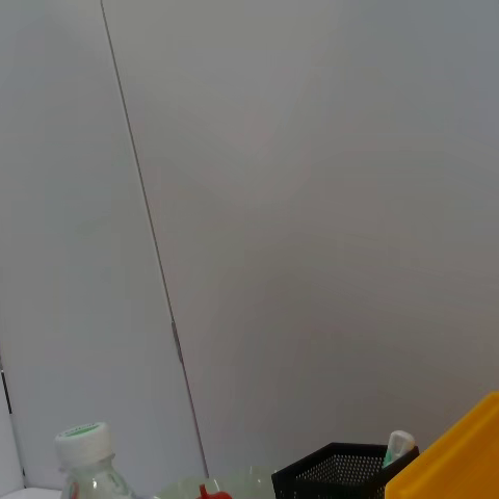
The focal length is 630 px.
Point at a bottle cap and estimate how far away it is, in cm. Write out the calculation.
Location: (81, 446)
Edges: (57, 450), (110, 440)
Span in the image = √((110 − 57)² + (450 − 440)²) = 54 px
Real span ≈ 3.0 cm
Distance from the camera = focal length × real span ÷ span in the image = 630 × 3.0 ÷ 54 = 35.0 cm
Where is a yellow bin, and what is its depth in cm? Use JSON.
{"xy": [467, 463], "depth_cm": 38.7}
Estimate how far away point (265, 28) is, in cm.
59.2
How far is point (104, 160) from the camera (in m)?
0.77
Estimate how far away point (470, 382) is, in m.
0.51
